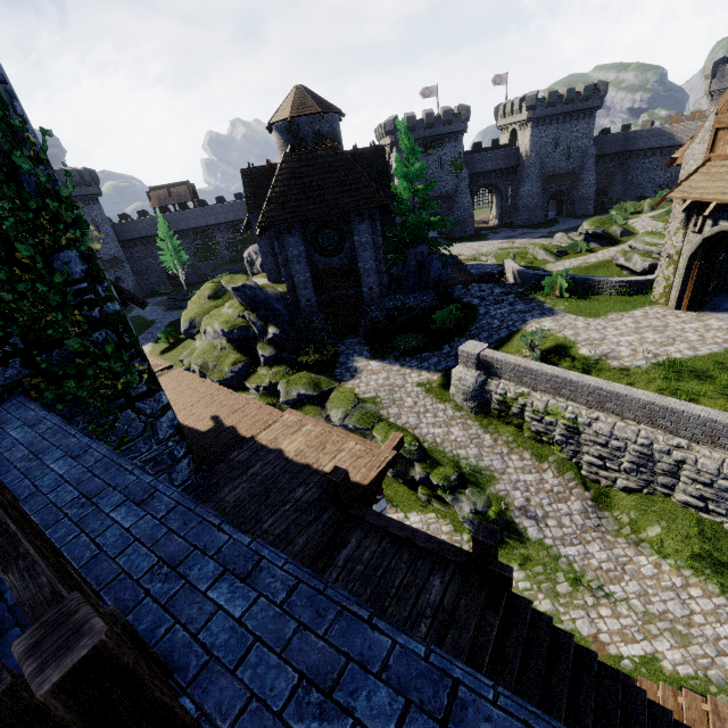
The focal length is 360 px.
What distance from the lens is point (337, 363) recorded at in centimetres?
2073

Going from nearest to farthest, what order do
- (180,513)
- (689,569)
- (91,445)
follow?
(180,513) → (91,445) → (689,569)

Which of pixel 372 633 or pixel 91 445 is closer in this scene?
pixel 372 633

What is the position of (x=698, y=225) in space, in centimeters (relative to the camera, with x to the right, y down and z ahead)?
(1363, -562, 1481)

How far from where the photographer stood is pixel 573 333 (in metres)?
16.2

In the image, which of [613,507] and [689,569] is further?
[613,507]

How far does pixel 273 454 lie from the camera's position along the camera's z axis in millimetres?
9773

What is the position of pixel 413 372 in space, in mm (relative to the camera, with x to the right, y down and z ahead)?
(2623, 452, 19297)

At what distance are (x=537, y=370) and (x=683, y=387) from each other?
4.48 metres

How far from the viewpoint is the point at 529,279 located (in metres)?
22.5

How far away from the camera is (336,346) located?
22359mm

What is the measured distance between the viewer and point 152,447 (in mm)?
8070

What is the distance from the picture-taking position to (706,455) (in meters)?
11.0

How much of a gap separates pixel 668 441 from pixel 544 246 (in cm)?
2610

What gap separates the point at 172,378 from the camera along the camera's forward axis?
49.6ft

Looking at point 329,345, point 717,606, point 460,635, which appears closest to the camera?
point 460,635

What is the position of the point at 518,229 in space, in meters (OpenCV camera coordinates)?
(23.70, -20.73, 55.97)

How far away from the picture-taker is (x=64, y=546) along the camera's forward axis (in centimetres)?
310

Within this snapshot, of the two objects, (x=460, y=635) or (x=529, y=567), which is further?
(x=529, y=567)

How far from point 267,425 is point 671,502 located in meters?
13.3

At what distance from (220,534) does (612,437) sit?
45.7 ft

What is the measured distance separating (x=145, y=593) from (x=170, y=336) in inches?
1436

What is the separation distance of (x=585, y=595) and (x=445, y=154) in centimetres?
5620
